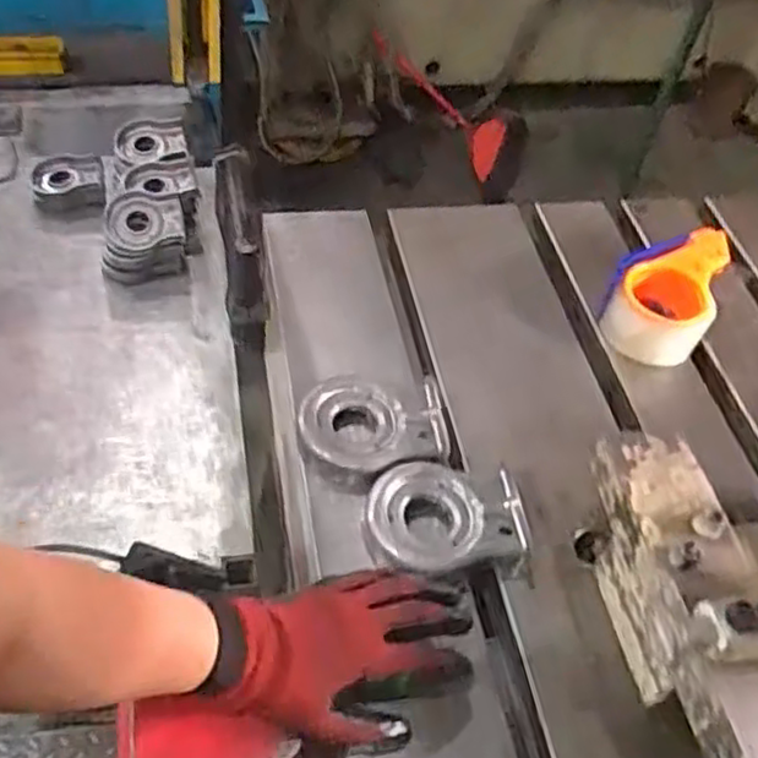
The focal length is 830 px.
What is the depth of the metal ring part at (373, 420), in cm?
71.4
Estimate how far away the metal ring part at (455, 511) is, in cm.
66.3
